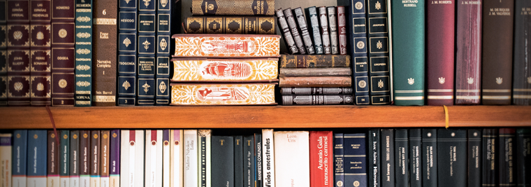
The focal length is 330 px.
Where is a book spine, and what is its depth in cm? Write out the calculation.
Location: (314, 61)
Edges: (280, 61), (350, 61)
Size in the image = 350 - 280 = 70 px
Physical size ~ 12.7 cm
Distance = focal length * physical size / size in the image = 330 * 12.7 / 70 = 59.9 cm
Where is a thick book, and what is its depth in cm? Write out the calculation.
Location: (226, 69)
Edges: (174, 69), (277, 69)
Size in the image = 277 - 174 = 103 px
Physical size ~ 18.2 cm
Distance = focal length * physical size / size in the image = 330 * 18.2 / 103 = 58.3 cm
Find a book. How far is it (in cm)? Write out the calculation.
Location: (226, 45)
Edges: (176, 45), (278, 45)
Size in the image = 278 - 176 = 102 px
Physical size ~ 18.0 cm
Distance = focal length * physical size / size in the image = 330 * 18.0 / 102 = 58.2 cm
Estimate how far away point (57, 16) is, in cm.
56.1
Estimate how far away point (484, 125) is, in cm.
55.9
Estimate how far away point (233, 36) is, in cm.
58.0
